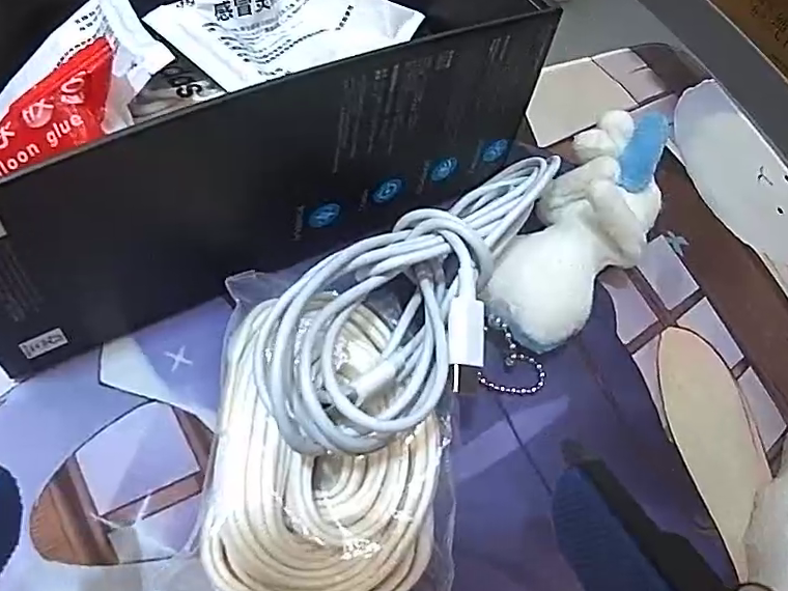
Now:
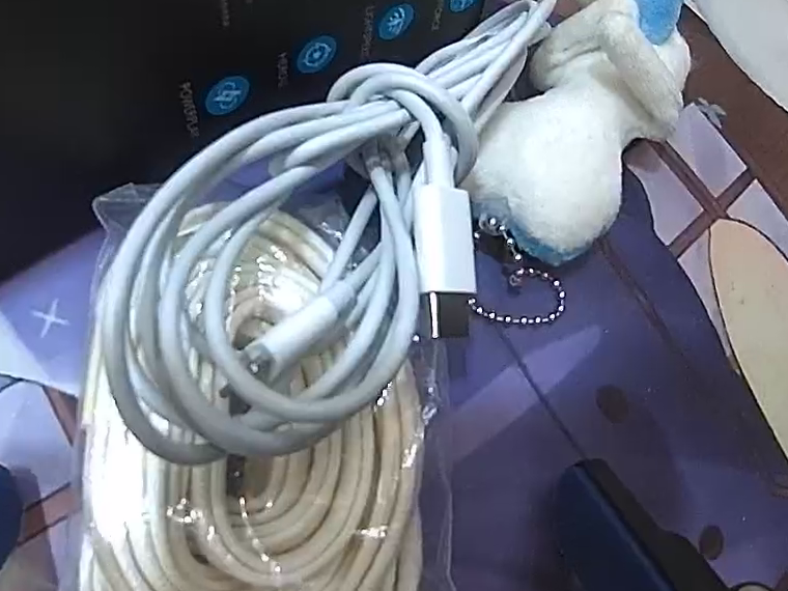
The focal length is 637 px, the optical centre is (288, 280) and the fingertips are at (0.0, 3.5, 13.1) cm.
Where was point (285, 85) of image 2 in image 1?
[363, 210]
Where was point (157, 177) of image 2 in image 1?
[270, 268]
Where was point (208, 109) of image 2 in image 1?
[310, 223]
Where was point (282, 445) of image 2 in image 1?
[363, 448]
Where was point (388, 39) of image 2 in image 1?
[437, 181]
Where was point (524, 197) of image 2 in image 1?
[520, 304]
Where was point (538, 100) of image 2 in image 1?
[539, 234]
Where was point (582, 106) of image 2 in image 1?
[569, 241]
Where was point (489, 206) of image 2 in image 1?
[496, 309]
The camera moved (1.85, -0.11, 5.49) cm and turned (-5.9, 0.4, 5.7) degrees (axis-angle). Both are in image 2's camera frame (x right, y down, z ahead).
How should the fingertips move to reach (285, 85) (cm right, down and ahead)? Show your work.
Same point in image 1: (363, 210)
Lens distortion: small
With the camera's turn undone = (363, 210) rotated by (5.9, -0.4, -5.7) degrees = (349, 136)
Shift in x = 349 - 285 = 64 px
Pixels from centre = 349 - 288 = 61 px
Depth = (focal length * move right - pixels from centre * move ahead) / shift = (637 * 1.85 - 61 * 5.49) / 64 = (1178.45 - 334.89) / 64 = 843.56 / 64 = 13.2 cm
Right of the camera ~ -0.1 cm
Down from the camera ~ -4.2 cm
From the fingertips = (right, down, depth) - fingertips = (-0.1, -4.2, 13.2) - (0.0, 3.5, 13.1) = (-0.1, -7.7, 0.1) cm
Between the fingers? no
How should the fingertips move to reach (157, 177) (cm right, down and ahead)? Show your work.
Same point in image 1: (270, 268)
Lens distortion: small
With the camera's turn undone = (270, 268) rotated by (5.9, -0.4, -5.7) degrees = (261, 204)
Shift in x = 261 - 157 = 104 px
Pixels from centre = 261 - 288 = -27 px
Depth = (focal length * move right - pixels from centre * move ahead) / shift = (637 * 1.85 - (-27) * 5.49) / 104 = (1178.45 - (-148.23)) / 104 = 1326.68 / 104 = 12.8 cm
Right of the camera = (x - centre x) * depth / focal length = (157 - 288) * 12.8 / 637 = -2.6 cm
Down from the camera = (y - centre y) * depth / focal length = (177 - 280) * 12.8 / 637 = -2.1 cm
From the fingertips = (right, down, depth) - fingertips = (-2.6, -2.1, 12.8) - (0.0, 3.5, 13.1) = (-2.6, -5.6, -0.3) cm
Between the fingers? no
